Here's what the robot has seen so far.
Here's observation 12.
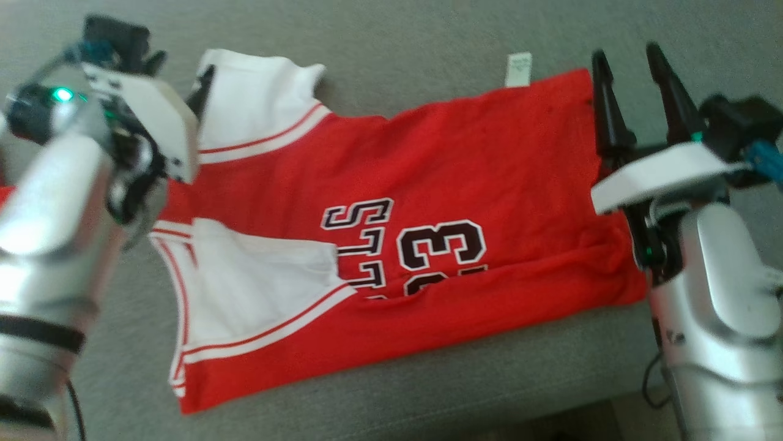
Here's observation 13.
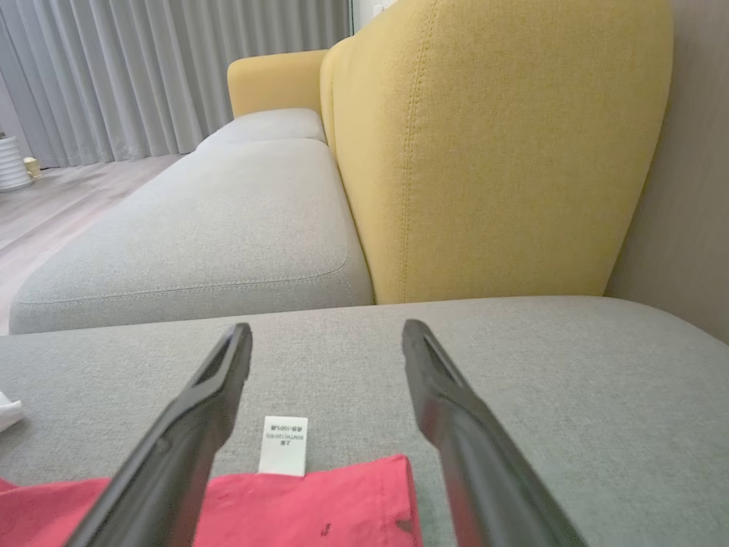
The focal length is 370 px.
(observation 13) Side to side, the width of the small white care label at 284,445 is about 3 cm.
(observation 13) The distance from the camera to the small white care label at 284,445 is 22 cm.
